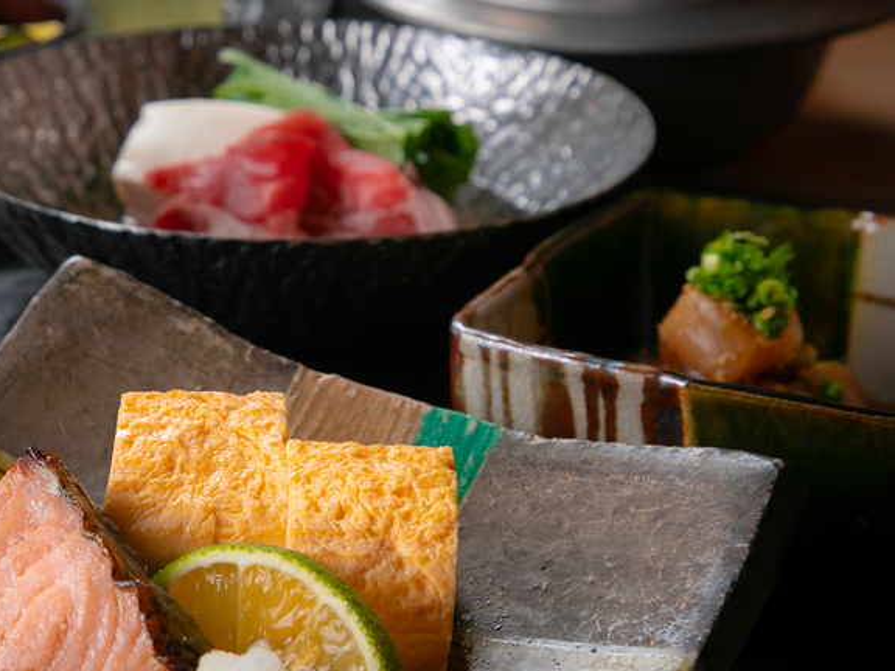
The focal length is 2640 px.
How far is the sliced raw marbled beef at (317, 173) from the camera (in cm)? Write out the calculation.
Edge pixels: (147, 221), (456, 221)
Real size ≈ 7.2 cm
Size in the image = 456 − 147 = 309 px
Depth = focal length × real size ÷ size in the image = 2640 × 7.2 ÷ 309 = 61.5 cm
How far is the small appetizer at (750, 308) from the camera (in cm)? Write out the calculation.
Edge pixels: (663, 367), (846, 367)
Real size ≈ 3.7 cm
Size in the image = 846 − 663 = 183 px
Depth = focal length × real size ÷ size in the image = 2640 × 3.7 ÷ 183 = 53.4 cm
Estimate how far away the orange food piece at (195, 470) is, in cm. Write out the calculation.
Edge pixels: (151, 391), (151, 574)
Real size ≈ 3.4 cm
Size in the image = 574 − 391 = 183 px
Depth = focal length × real size ÷ size in the image = 2640 × 3.4 ÷ 183 = 49.0 cm
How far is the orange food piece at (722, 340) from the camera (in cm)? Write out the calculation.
Edge pixels: (660, 322), (794, 357)
Real size ≈ 2.8 cm
Size in the image = √((794 − 660)² + (357 − 322)²) = 138 px
Depth = focal length × real size ÷ size in the image = 2640 × 2.8 ÷ 138 = 53.6 cm
